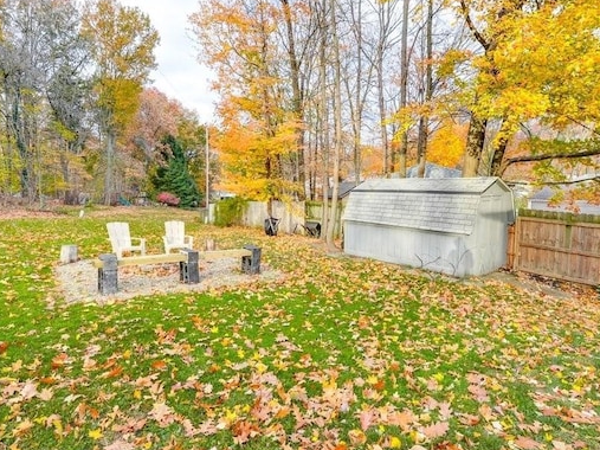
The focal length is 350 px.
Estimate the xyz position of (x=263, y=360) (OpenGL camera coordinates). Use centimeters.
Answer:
(-39, -142, -362)

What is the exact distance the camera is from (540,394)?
3.22 m

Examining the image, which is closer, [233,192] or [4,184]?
[233,192]

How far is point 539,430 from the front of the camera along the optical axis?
2696mm

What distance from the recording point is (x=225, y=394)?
9.80 feet

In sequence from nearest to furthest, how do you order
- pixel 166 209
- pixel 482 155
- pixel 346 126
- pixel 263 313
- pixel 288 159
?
pixel 263 313
pixel 482 155
pixel 288 159
pixel 346 126
pixel 166 209

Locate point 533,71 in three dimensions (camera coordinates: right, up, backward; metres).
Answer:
(4.54, 2.99, -6.78)

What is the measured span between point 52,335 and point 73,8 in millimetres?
24697

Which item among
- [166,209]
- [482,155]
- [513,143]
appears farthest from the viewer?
[166,209]

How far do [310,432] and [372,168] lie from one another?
77.1 ft

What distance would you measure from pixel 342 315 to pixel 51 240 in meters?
9.04

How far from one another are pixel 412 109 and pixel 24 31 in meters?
18.8

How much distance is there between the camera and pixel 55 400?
9.13 ft

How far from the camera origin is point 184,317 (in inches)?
185

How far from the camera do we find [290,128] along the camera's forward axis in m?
12.4

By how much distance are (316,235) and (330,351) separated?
9.67 metres

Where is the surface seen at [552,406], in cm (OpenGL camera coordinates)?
(219, -158, -303)

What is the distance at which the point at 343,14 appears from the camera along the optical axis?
13940 millimetres

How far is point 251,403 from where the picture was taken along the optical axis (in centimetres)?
288

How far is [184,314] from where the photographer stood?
4.83m

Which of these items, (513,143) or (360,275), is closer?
(360,275)

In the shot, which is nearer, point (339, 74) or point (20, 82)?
point (339, 74)

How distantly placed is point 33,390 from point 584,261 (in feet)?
32.3
